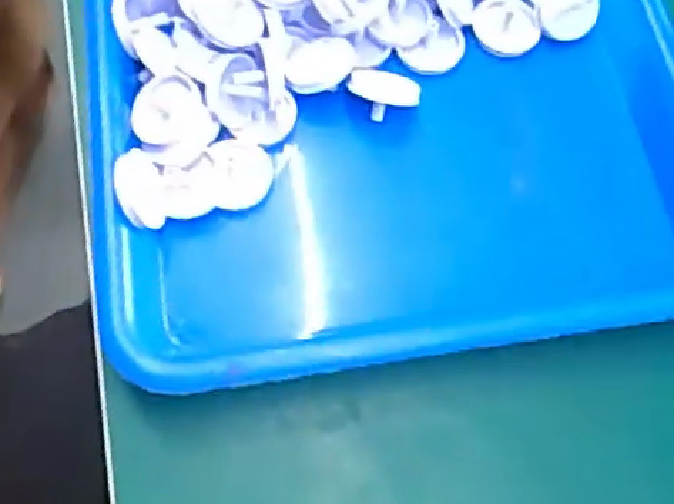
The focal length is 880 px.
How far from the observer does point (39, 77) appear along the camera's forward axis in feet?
3.560

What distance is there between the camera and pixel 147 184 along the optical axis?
35.0 cm

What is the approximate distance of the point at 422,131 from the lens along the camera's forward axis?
39.1 cm

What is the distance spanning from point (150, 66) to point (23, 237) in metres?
0.769

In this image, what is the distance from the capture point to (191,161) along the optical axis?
35.6cm

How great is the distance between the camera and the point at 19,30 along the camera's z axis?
99.9 cm

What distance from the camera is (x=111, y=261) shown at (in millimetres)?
331

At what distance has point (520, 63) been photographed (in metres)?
0.401

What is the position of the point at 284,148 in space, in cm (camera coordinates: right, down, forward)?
(-2.3, -4.5, 37.6)

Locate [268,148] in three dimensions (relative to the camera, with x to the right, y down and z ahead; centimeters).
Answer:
(-2.9, -4.5, 37.5)

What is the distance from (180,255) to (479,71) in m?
0.160

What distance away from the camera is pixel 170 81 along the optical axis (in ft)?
1.198

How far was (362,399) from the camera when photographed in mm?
344

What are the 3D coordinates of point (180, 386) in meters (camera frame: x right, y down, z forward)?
(-0.054, 0.046, 0.315)
